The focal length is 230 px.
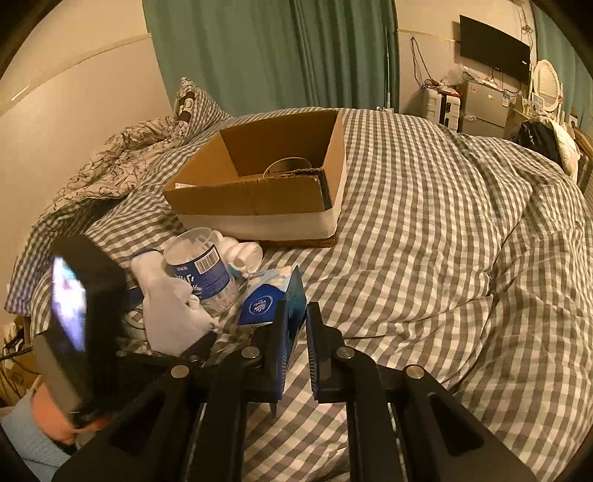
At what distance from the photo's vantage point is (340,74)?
5.453 ft

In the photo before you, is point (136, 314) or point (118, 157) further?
point (118, 157)

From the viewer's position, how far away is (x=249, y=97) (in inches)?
47.11

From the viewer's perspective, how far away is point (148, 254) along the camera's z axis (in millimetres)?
225

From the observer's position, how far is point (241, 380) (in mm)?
62

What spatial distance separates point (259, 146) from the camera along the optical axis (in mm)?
371

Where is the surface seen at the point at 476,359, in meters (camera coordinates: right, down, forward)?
(0.176, 0.109, 0.151)

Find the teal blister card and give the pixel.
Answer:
(293,300)

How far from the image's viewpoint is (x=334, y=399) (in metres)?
0.064

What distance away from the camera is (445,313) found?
20.4cm

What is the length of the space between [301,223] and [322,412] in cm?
18.6

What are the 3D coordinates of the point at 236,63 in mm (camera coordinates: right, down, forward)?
(-350, -1089, 980)

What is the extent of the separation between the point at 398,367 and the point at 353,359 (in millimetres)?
134

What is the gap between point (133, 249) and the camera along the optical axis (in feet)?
0.856

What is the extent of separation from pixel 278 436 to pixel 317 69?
95.42 inches

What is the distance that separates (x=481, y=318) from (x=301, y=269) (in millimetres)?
217

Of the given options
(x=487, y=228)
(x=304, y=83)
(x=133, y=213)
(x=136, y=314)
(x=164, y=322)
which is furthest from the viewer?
(x=304, y=83)

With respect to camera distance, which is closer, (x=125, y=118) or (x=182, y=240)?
(x=182, y=240)
